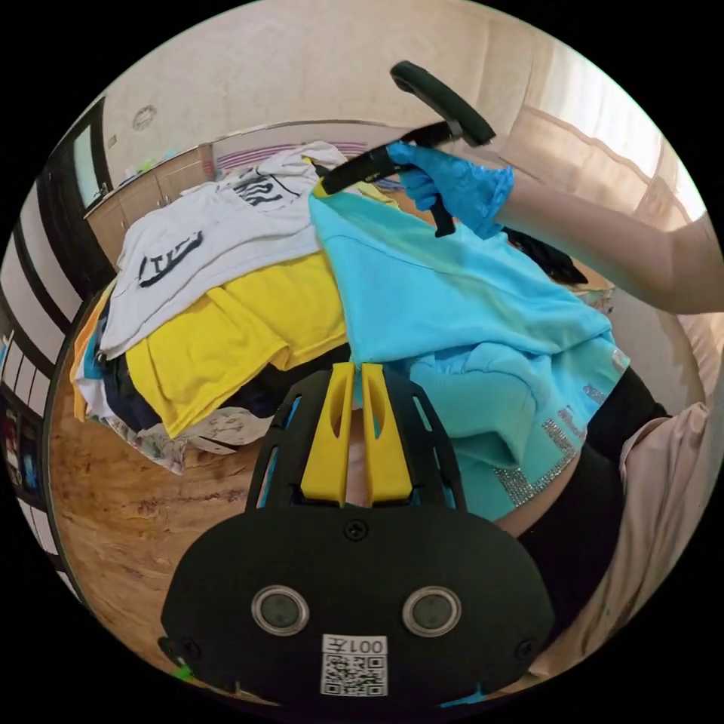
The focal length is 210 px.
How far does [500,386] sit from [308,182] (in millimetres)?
512

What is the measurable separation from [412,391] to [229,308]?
21.8 cm

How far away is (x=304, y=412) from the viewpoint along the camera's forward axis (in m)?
0.087

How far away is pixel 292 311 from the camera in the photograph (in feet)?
0.750

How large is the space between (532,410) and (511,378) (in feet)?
0.103

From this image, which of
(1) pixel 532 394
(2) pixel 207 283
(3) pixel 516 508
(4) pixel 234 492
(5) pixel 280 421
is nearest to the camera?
(5) pixel 280 421

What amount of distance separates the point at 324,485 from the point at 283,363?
18.0cm

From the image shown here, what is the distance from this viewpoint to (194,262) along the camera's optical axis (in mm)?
213

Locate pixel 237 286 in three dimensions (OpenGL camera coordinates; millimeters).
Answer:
(-152, 95, -216)

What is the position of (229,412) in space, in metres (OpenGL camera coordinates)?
(-0.229, -0.078, -0.311)

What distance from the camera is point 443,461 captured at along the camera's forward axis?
0.071 metres

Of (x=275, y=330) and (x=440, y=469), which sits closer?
(x=440, y=469)

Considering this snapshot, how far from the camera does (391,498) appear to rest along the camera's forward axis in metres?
0.061

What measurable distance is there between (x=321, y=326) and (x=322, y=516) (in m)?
0.212

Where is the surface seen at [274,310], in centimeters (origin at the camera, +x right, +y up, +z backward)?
(-10.2, 6.3, -22.2)

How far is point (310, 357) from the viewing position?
0.243 metres

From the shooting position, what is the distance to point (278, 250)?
0.811 ft

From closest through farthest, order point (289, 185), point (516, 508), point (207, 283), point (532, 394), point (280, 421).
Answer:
point (280, 421), point (516, 508), point (532, 394), point (207, 283), point (289, 185)

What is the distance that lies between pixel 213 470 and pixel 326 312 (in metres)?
0.756

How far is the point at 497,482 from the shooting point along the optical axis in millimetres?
122

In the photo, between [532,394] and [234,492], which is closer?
[532,394]

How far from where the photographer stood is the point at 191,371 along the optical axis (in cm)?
20.1

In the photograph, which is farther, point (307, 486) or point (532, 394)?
point (532, 394)
